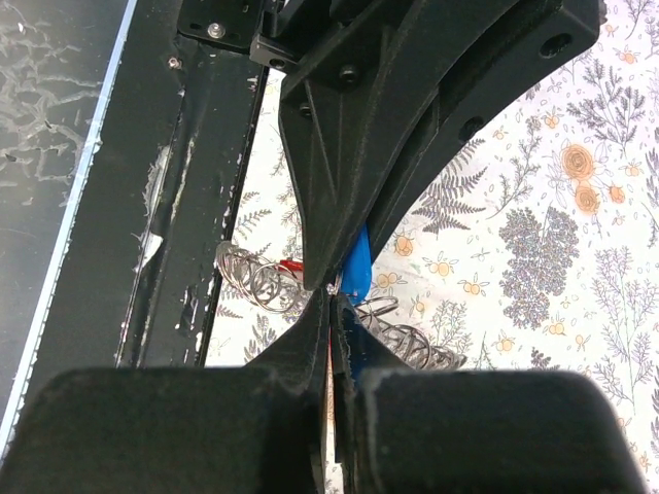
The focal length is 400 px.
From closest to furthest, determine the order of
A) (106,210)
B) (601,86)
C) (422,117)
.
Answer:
(422,117)
(106,210)
(601,86)

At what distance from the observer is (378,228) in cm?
14.8

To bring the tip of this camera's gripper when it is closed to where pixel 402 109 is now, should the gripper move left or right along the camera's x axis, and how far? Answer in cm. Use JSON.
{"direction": "right", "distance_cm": 2.1}

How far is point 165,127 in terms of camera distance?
0.351 meters

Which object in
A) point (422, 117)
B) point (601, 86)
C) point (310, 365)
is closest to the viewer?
point (310, 365)

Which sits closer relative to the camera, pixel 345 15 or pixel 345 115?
pixel 345 15

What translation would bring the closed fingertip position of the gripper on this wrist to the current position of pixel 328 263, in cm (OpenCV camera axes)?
(-0.1, -1.4, 0.2)

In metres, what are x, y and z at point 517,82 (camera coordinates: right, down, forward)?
(0.055, -0.051, 0.120)

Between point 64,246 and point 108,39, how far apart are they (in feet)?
0.619

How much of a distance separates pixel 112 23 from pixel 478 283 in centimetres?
41.2

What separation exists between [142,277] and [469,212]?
303 millimetres

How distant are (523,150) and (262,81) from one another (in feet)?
0.897

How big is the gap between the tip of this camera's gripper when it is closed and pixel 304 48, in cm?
9.9

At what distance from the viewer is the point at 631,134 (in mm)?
446

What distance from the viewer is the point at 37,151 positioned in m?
0.330

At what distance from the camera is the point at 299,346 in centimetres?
9.2

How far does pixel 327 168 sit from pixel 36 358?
11.77 inches

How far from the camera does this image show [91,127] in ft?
1.117

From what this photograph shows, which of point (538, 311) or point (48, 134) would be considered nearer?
point (48, 134)

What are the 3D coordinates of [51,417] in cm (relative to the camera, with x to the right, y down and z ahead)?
(-2.3, 1.3, 3.2)

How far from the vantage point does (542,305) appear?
393mm

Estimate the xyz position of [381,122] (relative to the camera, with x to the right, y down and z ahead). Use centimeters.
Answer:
(1.5, -3.9, 12.2)

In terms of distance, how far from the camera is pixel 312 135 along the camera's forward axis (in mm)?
166

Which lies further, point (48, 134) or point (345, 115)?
point (48, 134)

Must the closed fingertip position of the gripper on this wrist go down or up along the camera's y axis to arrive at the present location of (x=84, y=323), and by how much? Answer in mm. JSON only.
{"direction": "down", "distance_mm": 38}

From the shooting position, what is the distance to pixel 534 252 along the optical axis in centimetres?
40.1

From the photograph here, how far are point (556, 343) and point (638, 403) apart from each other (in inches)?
4.17
